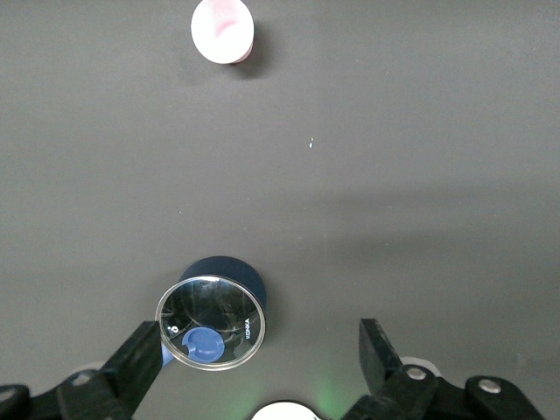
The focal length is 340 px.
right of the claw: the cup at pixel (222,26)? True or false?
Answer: False.
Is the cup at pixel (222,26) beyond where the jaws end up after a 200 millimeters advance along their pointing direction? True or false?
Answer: True.
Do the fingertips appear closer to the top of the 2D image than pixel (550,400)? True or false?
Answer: True.
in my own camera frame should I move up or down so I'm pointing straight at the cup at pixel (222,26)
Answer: Up.
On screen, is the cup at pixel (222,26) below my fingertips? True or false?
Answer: False.
